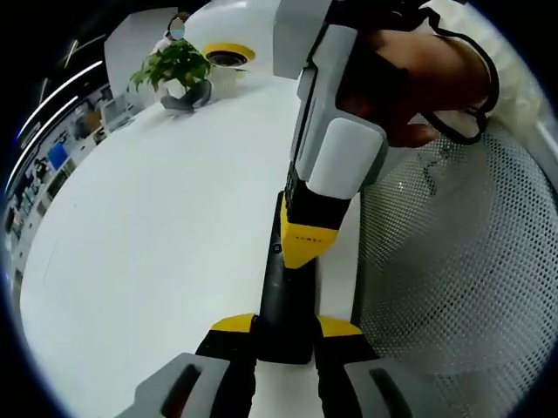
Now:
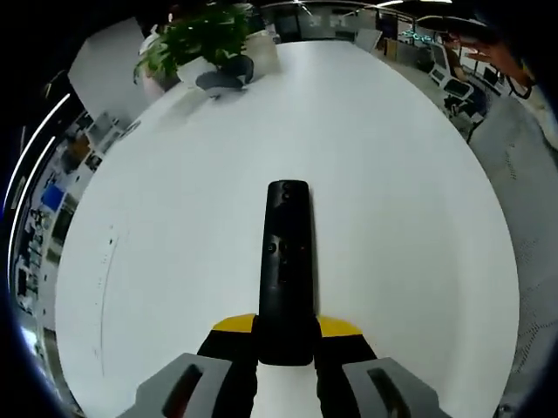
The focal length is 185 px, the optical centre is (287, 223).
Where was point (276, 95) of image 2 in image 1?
[201, 120]
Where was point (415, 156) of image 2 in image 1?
[240, 171]
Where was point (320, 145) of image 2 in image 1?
[178, 163]
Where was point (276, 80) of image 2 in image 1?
[218, 106]
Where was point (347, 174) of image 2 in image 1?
[171, 184]
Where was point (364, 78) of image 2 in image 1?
[291, 105]
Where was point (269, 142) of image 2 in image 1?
[159, 158]
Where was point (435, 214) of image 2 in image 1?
[206, 222]
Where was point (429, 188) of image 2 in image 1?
[222, 200]
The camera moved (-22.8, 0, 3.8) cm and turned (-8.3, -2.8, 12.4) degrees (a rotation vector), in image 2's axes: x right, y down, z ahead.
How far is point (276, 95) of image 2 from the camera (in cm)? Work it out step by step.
Same point in image 1: (201, 120)
Lens distortion: too large to triangulate
Depth ≈ 30.1 cm
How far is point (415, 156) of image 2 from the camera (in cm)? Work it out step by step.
Same point in image 1: (240, 171)
Lens distortion: too large to triangulate
Depth ≈ 18.1 cm
